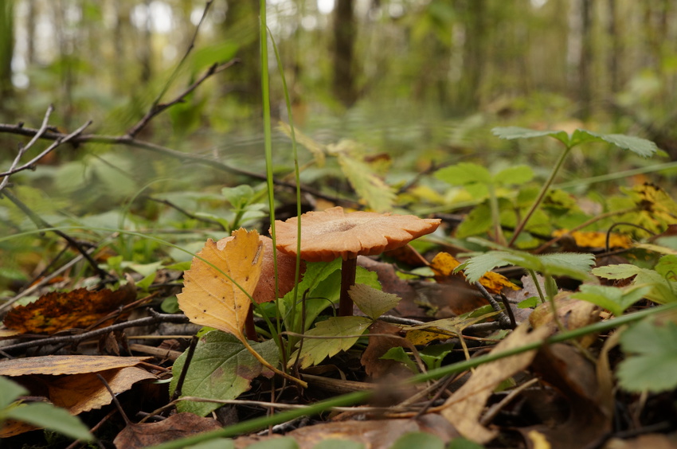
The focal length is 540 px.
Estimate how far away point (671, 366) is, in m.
0.15
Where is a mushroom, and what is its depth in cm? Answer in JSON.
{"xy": [350, 239], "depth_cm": 21.5}
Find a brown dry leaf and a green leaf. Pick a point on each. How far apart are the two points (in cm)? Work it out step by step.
Brown dry leaf: at (221, 289), depth ≈ 23.1 cm
Green leaf: at (220, 370), depth ≈ 22.9 cm
Offset in the image plane ≈ 3.4 cm
Depth offset = 23.1 - 22.9 = 0.2 cm
Straight-line distance = √(offset in the image plane² + depth offset²) = √(3.4² + 0.2²) = 3.4 cm
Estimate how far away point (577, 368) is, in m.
0.18
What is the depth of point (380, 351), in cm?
22.9
